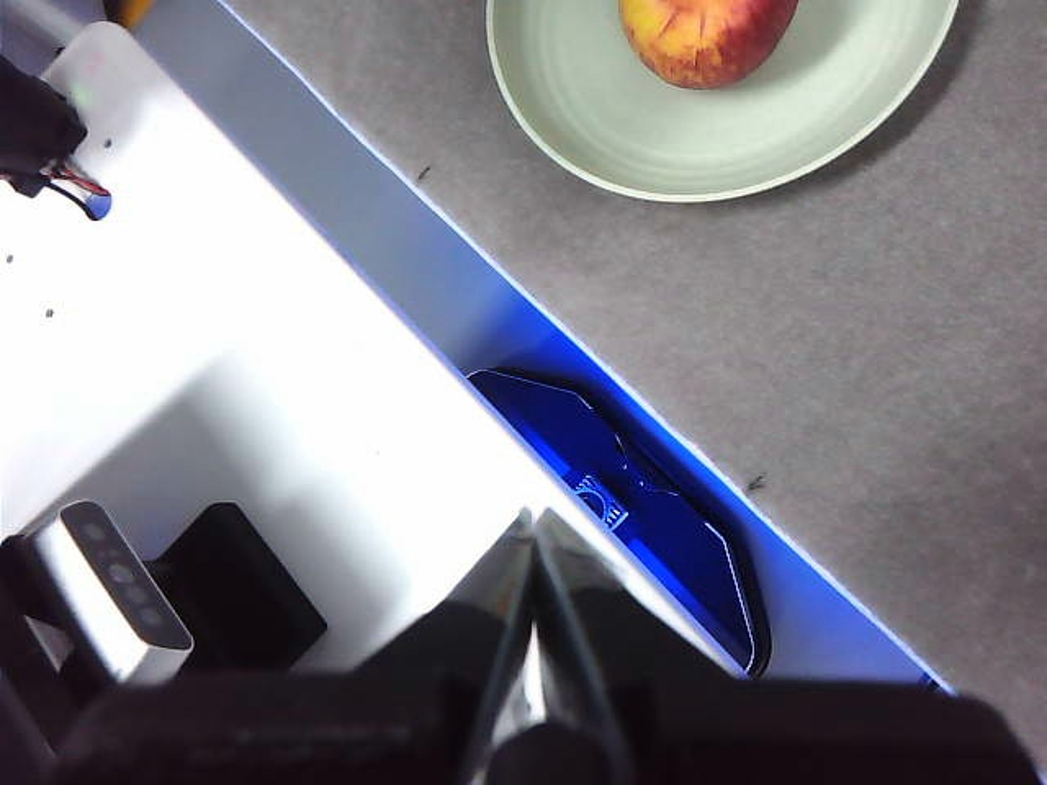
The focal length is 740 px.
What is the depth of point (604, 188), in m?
0.346
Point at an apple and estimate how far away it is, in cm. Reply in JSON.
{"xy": [707, 35], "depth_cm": 29.0}
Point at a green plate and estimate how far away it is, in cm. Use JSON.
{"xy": [622, 125], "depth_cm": 34.3}
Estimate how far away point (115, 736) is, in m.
0.052
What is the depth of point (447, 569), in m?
0.341
